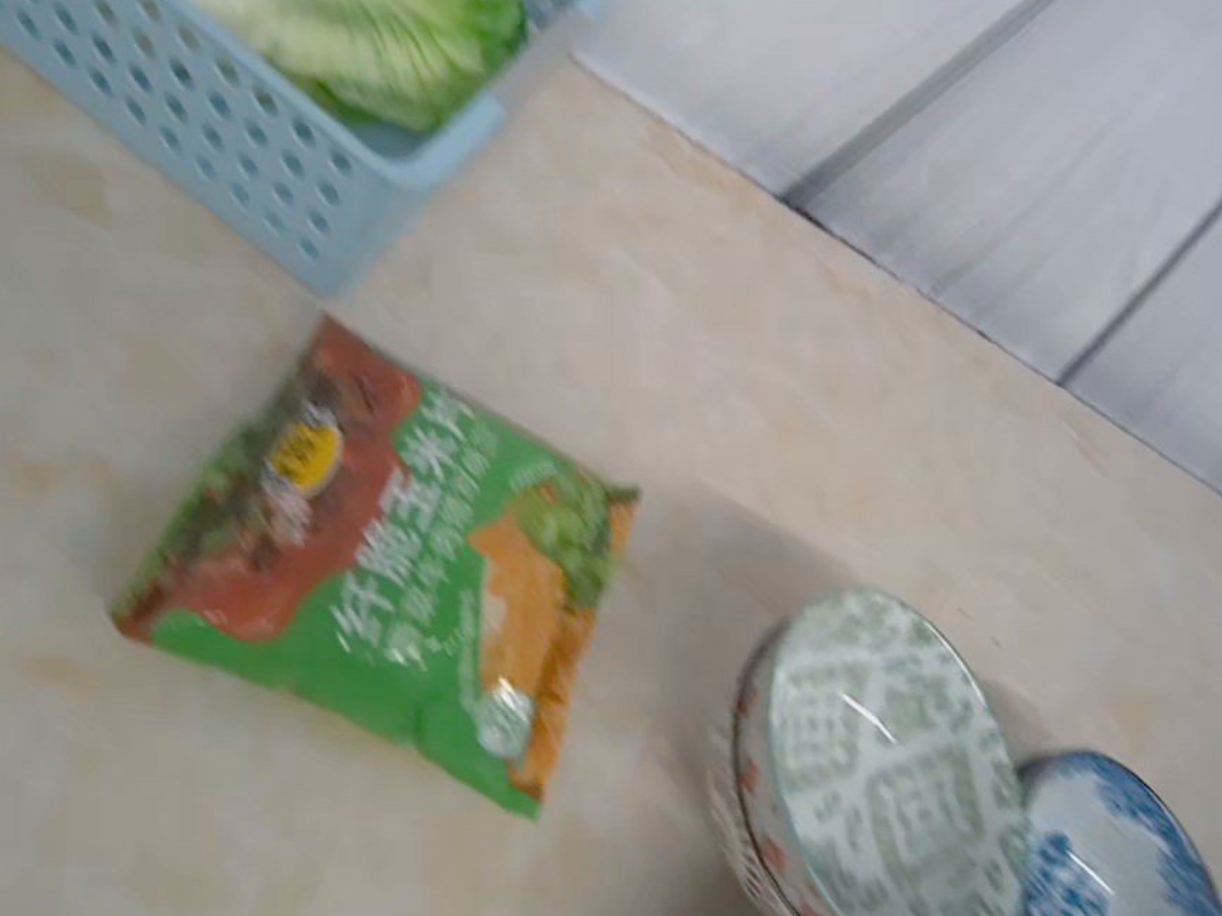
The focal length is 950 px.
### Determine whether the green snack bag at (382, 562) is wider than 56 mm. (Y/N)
Y

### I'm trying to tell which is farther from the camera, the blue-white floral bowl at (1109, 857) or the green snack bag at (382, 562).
The blue-white floral bowl

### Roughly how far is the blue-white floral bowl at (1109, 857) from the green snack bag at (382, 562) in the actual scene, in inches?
Approximately 12.3 in

